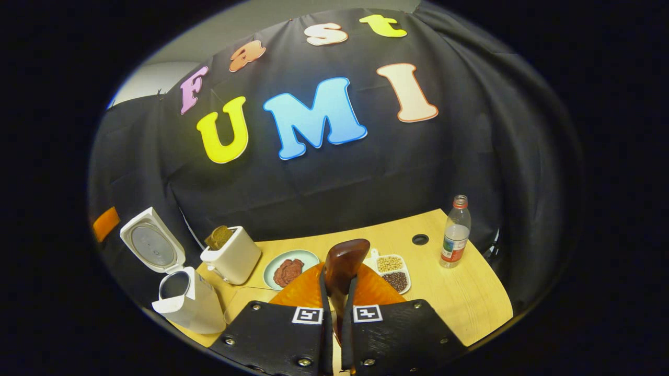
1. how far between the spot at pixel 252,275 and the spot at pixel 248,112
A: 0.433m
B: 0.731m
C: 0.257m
B
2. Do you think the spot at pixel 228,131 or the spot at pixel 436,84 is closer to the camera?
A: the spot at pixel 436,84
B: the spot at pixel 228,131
A
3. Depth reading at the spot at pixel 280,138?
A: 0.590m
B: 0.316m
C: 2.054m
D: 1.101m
A
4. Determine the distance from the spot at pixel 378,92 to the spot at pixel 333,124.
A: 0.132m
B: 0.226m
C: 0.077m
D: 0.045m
B
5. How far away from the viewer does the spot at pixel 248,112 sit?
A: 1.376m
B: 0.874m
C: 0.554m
C
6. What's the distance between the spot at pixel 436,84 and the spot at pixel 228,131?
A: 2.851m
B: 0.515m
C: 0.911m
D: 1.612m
C
